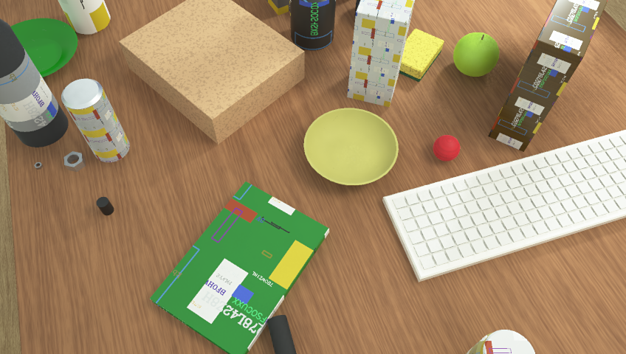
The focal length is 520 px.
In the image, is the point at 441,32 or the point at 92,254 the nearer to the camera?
the point at 92,254

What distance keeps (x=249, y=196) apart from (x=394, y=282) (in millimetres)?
235

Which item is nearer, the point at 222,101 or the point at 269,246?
the point at 269,246

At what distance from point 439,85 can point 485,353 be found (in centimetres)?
47.6

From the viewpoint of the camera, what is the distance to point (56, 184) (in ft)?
2.500

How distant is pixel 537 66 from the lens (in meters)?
0.674

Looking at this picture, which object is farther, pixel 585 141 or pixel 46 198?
pixel 585 141

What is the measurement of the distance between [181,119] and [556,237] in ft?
1.917

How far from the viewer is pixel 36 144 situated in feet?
2.588

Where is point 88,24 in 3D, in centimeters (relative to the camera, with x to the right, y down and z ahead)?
(-39.0, -26.5, 90.2)

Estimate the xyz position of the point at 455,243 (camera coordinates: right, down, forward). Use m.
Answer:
(0.193, 0.091, 0.704)

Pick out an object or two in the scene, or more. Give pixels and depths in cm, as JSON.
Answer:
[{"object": "cap", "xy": [105, 206], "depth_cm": 71.5}, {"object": "ball", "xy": [446, 147], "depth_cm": 76.2}, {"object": "bowl", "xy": [351, 146], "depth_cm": 80.0}, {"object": "sponge", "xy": [419, 54], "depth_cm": 87.5}]

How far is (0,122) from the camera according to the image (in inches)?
77.86

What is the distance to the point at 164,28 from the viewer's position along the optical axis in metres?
0.847

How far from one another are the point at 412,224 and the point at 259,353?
265 millimetres

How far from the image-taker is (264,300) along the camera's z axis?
66.0 cm

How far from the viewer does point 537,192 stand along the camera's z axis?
74.6cm

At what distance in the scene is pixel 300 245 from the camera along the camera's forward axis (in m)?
0.700
